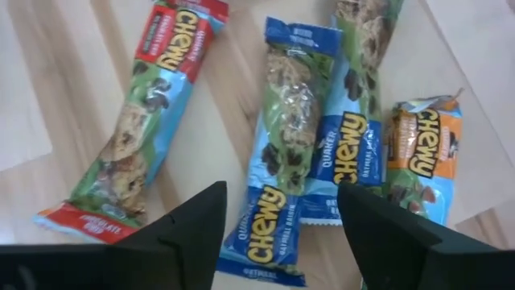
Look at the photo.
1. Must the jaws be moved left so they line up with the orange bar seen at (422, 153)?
Nope.
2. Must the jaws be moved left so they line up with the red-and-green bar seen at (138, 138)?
Yep.
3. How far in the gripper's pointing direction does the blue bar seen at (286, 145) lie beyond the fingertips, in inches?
Approx. 0.5 inches.
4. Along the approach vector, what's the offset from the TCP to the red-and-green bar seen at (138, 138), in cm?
Approx. 1.4 centimeters.
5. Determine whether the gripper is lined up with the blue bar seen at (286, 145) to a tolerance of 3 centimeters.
Yep.
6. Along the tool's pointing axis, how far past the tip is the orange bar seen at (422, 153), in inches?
Approx. 0.7 inches.
